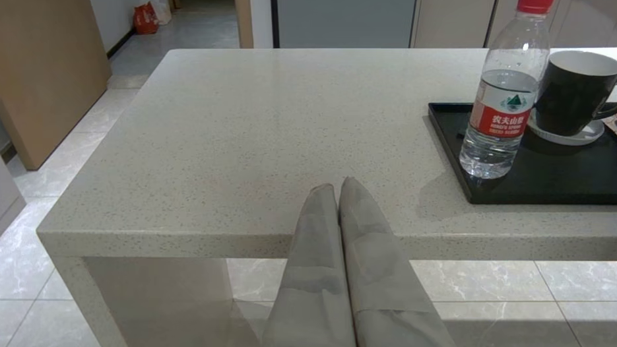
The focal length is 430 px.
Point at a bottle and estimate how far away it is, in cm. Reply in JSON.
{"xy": [518, 54], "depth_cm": 44.9}
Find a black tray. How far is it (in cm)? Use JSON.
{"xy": [591, 173], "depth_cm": 55.7}
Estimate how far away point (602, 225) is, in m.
0.483
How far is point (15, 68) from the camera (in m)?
1.983
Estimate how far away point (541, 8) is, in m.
0.429
